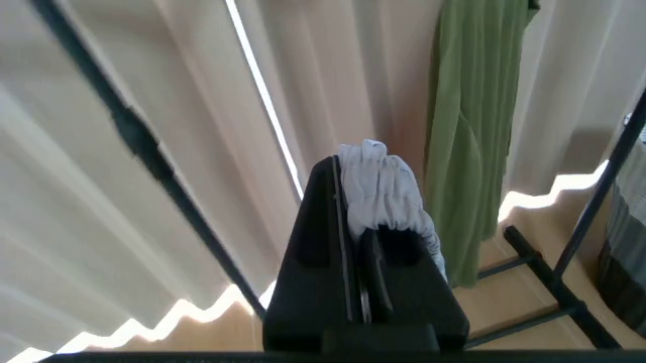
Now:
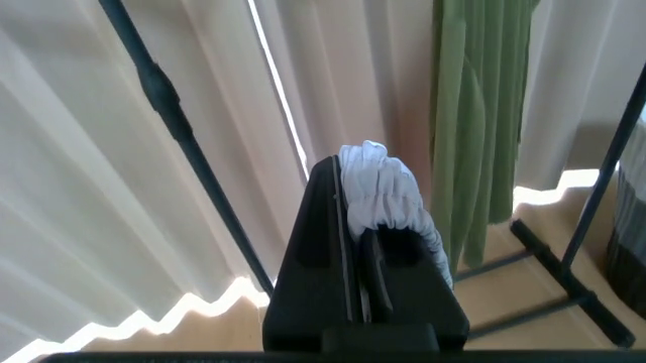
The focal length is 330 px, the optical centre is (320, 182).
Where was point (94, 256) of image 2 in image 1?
[83, 270]
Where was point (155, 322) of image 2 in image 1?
[149, 329]
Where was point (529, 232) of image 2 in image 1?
[521, 238]
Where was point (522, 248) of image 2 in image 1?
[515, 255]
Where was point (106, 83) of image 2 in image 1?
[84, 104]
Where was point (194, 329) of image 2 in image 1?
[188, 334]
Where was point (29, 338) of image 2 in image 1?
[21, 347]
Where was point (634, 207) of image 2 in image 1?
[628, 221]
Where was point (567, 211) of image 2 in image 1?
[561, 214]
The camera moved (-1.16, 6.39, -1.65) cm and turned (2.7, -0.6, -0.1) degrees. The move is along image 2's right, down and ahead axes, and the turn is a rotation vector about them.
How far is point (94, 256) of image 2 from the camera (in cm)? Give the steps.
Match in image 1: (83, 270)
Lens distortion: small
With the camera's turn undone = (83, 270) rotated by (-2.7, 0.6, 0.1) degrees = (85, 286)
Disparity in y = 286 − 256 = 30 px
Pixels from centre = 286 − 182 = 104 px
Depth = (focal length × move down − pixels from centre × move ahead) ÷ disparity = (330 × 6.39 − 104 × (-1.65)) ÷ 30 = (2108.7 − (-171.6)) ÷ 30 = 2280.3 ÷ 30 = 76.0 cm
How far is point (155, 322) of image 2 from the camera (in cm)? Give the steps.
Match in image 1: (149, 329)
Lens distortion: small
With the camera's turn undone = (149, 329) rotated by (-2.7, 0.6, 0.1) degrees = (149, 347)
Disparity in y = 347 − 322 = 25 px
Pixels from centre = 347 − 182 = 165 px
Depth = (focal length × move down − pixels from centre × move ahead) ÷ disparity = (330 × 6.39 − 165 × (-1.65)) ÷ 25 = (2108.7 − (-272.25)) ÷ 25 = 2380.95 ÷ 25 = 95.2 cm
